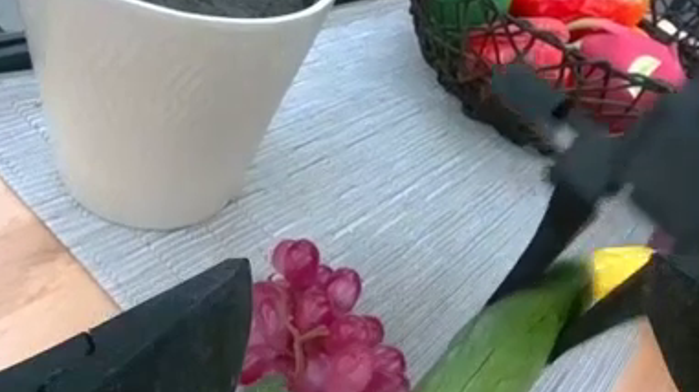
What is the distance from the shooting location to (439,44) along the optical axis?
45.8 cm

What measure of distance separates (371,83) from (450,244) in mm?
161

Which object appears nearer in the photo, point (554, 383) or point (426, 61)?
point (554, 383)

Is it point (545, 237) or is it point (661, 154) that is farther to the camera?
point (545, 237)

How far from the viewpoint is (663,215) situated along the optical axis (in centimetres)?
19.5

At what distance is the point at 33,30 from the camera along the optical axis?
238mm

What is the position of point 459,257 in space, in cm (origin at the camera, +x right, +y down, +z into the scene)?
(6.9, 3.8, 36.6)

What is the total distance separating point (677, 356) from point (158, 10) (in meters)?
0.19

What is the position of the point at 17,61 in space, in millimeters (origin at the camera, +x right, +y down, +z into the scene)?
(-189, -77, 351)

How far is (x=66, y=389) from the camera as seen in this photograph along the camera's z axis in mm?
63

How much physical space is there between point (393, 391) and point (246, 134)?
132mm

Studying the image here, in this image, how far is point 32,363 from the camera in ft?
0.23

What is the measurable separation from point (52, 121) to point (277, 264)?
0.12 metres

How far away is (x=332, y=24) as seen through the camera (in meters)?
0.51

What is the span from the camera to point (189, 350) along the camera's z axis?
0.273 ft

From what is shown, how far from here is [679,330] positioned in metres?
0.09

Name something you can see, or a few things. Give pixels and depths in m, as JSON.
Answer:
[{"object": "white plant pot", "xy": [160, 28], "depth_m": 0.211}]
